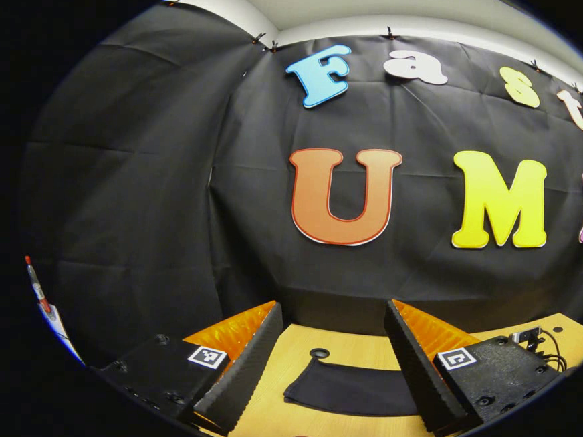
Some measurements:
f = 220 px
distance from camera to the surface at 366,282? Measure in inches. 20.1
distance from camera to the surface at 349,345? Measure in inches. 20.7
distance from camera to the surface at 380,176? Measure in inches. 20.6
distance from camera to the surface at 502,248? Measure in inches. 14.4
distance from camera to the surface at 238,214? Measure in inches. 25.1
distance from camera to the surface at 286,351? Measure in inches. 20.1
